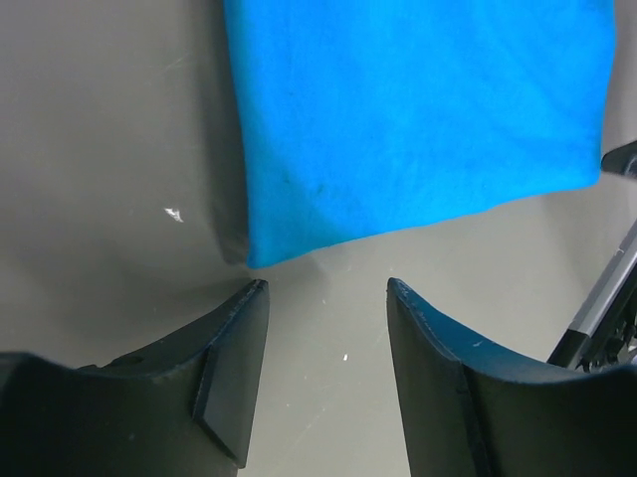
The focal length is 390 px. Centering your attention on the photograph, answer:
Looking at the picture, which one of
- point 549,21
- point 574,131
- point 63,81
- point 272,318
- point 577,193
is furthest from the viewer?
point 577,193

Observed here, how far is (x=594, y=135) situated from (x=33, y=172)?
0.283 m

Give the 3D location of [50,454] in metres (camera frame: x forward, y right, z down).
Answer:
(0.040, -0.028, 0.022)

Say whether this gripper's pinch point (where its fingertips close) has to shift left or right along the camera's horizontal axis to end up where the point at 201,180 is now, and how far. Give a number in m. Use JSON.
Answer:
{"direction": "left", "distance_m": 0.042}

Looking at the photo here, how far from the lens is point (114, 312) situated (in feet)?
0.405

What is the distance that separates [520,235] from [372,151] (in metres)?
0.160

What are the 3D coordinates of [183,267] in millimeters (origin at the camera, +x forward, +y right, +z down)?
(133, -48, 10)

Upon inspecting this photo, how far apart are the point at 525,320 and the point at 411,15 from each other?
0.771 feet

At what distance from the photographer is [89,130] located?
0.109 meters

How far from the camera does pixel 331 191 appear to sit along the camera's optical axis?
137mm

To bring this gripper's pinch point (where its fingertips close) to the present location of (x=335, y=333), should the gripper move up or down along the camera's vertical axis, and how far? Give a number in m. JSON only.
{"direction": "down", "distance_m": 0.025}

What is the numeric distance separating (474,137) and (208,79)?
0.119 m

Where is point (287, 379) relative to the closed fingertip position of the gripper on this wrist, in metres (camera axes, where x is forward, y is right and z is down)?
(0.021, -0.017, 0.042)

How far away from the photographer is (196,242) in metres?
0.134

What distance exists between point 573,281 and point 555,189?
0.135 metres

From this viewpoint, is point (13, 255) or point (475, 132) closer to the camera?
point (13, 255)

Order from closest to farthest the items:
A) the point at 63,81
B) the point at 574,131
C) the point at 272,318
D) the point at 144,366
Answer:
1. the point at 144,366
2. the point at 63,81
3. the point at 272,318
4. the point at 574,131

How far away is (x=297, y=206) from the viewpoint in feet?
0.430

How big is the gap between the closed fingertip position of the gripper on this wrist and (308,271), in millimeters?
17

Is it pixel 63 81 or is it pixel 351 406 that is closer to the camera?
pixel 63 81

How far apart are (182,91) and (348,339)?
12.8 cm

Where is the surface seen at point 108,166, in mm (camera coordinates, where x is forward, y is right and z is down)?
(113, -63, -21)

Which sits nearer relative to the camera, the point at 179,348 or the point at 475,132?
the point at 179,348

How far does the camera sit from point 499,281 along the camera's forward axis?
0.253 metres

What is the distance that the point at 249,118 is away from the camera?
0.117m

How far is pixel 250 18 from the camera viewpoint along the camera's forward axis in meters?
0.109

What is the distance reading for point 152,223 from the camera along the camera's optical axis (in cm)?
12.4
